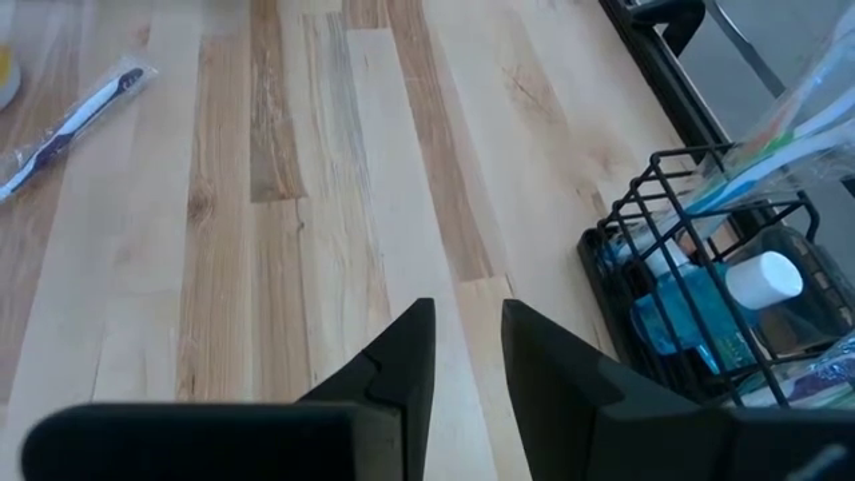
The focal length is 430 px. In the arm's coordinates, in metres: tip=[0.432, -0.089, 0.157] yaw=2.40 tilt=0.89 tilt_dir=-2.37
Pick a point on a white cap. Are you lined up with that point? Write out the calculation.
White cap: at (764, 281)
Where the gripper would land if lowered straight down: (426, 417)
Offset right in the image ~ 0.150 m
Offset up in the image ~ 0.045 m
Image right, in the arm's axes = (cos(yaw), sin(yaw)) = (cos(2.40), sin(2.40)) = (-0.737, 0.675)
Image up, in the arm's axes = (-sin(yaw), cos(yaw)) = (-0.675, -0.737)
Move = offset right * image right + offset up * image up = 0.150 * (-0.737, 0.675) + 0.045 * (-0.675, -0.737) = (-0.141, 0.068) m
Target = tip + move = (0.432, -0.089) + (-0.141, 0.068) = (0.291, -0.021) m
Length of the move = sqrt((-0.141)**2 + 0.068**2) = 0.157 m
Lined up (within 0.02 m)? 0.157 >= 0.02, so no
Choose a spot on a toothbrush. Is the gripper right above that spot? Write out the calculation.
Toothbrush: at (116, 87)
Where the gripper would land if lowered straight down: (426, 417)
Offset right in the image ~ -0.256 m
Offset up in the image ~ 0.246 m
Image right, in the arm's axes = (cos(yaw), sin(yaw)) = (cos(2.40), sin(2.40)) = (-0.737, 0.675)
Image up, in the arm's axes = (-sin(yaw), cos(yaw)) = (-0.675, -0.737)
Move = offset right * image right + offset up * image up = -0.256 * (-0.737, 0.675) + 0.246 * (-0.675, -0.737) = (0.023, -0.354) m
Target = tip + move = (0.432, -0.089) + (0.023, -0.354) = (0.455, -0.443) m
Length of the move = sqrt(0.023**2 + (-0.354)**2) = 0.355 m
Lined up (within 0.02 m)? 0.355 >= 0.02, so no
